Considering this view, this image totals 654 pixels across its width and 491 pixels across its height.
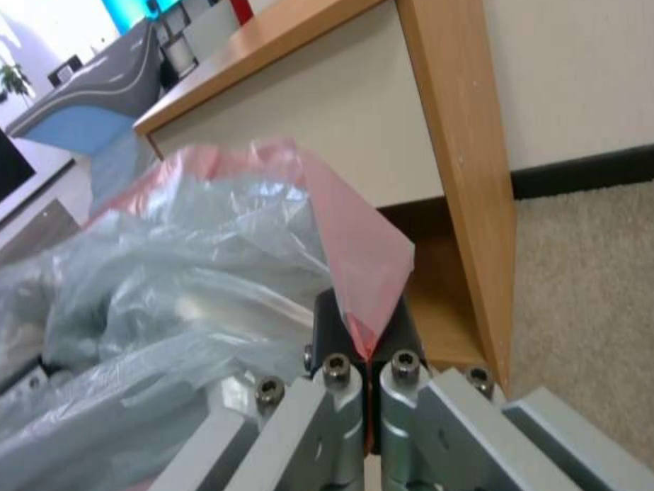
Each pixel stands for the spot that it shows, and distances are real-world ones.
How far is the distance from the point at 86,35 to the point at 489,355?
6610mm

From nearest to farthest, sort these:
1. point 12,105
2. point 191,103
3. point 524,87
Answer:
point 191,103 → point 524,87 → point 12,105

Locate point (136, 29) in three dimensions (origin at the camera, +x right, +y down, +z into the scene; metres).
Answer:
(-2.952, -2.510, 5.346)

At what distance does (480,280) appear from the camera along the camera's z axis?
1.337 feet

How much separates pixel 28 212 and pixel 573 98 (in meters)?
7.00

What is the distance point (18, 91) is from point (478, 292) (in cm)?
677.4

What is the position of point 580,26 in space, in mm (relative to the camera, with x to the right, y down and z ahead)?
(405, -262, 542)

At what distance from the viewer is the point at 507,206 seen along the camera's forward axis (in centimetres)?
60.8

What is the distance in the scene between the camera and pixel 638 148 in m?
0.60

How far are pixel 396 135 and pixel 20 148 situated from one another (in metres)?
7.06

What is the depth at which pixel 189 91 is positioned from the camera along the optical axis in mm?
400

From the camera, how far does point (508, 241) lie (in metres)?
0.59

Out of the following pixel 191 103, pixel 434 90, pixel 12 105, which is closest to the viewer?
pixel 434 90

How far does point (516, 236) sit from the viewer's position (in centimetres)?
67.2

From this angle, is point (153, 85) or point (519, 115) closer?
point (519, 115)

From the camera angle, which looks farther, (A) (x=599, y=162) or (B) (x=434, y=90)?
(A) (x=599, y=162)

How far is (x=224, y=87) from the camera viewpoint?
0.38m

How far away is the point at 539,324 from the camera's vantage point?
54.4 centimetres

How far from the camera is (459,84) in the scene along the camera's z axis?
1.242 feet

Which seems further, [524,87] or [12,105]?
[12,105]

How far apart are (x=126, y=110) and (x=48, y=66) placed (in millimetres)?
1096

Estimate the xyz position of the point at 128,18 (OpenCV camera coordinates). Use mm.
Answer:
(-3126, -2687, 5437)

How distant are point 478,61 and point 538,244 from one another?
1.000 ft
